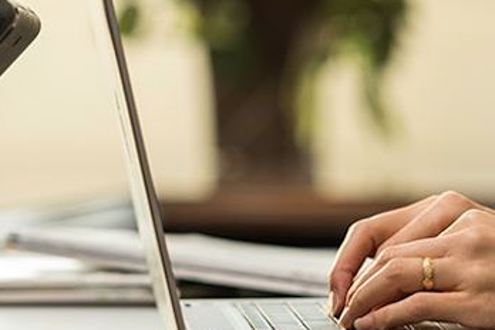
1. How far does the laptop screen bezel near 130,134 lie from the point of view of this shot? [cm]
118.8
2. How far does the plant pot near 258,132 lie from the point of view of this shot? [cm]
301.1
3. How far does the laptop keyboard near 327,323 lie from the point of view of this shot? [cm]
127.5
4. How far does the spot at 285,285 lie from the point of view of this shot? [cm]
149.1
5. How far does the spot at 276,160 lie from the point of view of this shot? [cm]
303.3
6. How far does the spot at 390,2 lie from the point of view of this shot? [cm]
291.1
